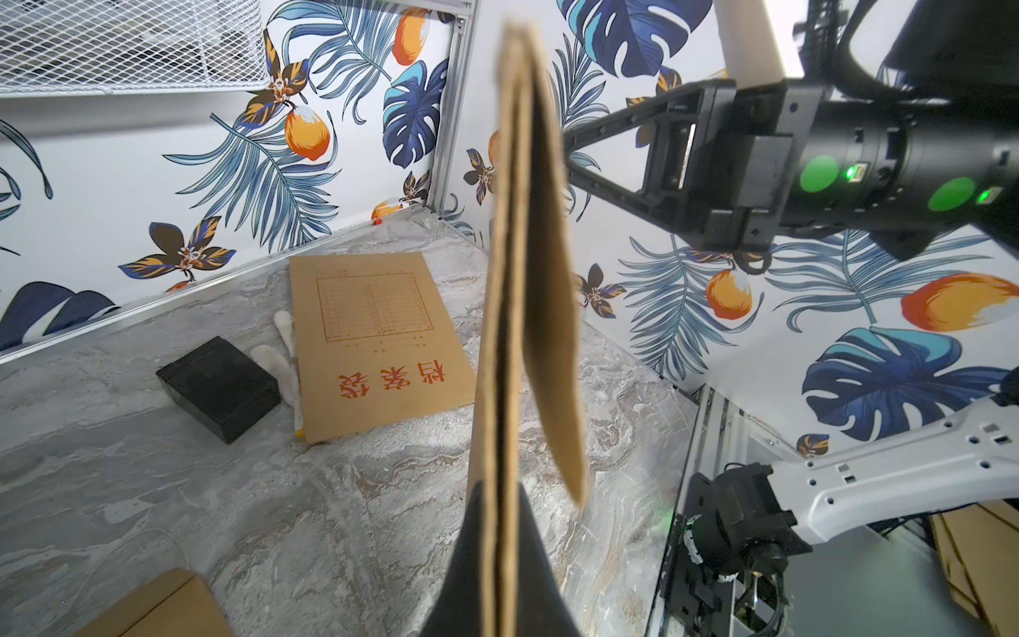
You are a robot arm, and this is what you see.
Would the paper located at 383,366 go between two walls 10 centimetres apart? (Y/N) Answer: N.
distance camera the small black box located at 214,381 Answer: 40.0 centimetres.
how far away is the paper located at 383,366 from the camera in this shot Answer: 51.9 centimetres.
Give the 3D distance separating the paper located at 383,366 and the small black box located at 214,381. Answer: 19.2 centimetres.
